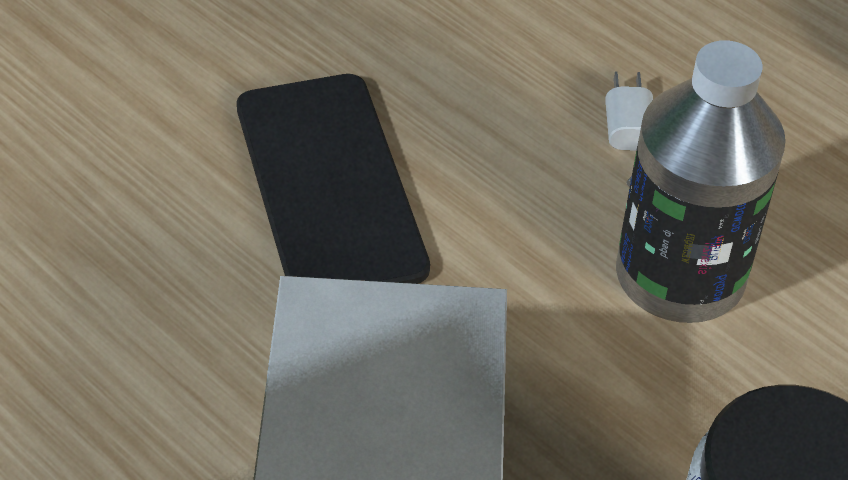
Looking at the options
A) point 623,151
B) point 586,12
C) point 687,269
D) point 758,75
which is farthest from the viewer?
point 586,12

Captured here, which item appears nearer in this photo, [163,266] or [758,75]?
[758,75]

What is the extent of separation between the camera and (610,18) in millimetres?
1021

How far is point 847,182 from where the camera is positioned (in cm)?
94.3

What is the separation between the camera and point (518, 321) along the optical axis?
875 mm

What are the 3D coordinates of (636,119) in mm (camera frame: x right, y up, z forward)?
(115, 65, 943)

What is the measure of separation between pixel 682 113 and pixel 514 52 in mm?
217

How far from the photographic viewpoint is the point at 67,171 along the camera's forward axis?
0.930 meters

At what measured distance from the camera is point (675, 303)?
2.847 ft

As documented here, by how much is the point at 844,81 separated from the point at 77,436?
1.559 feet

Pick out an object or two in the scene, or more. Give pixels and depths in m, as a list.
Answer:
- bottle (700,189): 0.802 m

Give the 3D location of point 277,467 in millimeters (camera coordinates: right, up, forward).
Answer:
(-60, -93, 714)

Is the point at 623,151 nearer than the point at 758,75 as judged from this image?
No

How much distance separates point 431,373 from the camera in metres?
0.747

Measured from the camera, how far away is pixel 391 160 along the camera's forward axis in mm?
932

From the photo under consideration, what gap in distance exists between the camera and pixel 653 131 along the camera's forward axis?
2.665 feet

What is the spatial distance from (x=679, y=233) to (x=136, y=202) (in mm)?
288

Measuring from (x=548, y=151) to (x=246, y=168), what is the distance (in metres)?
0.164
